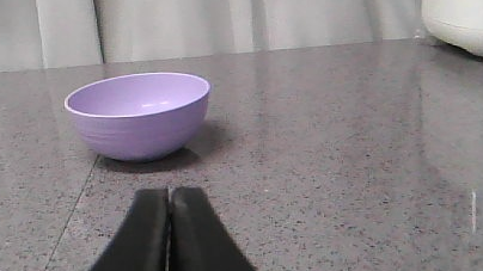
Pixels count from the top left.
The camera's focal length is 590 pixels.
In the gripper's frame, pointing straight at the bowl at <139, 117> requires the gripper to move down.
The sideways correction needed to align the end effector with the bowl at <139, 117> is 21 millimeters to the left.
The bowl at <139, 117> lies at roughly 480 millimeters from the camera.
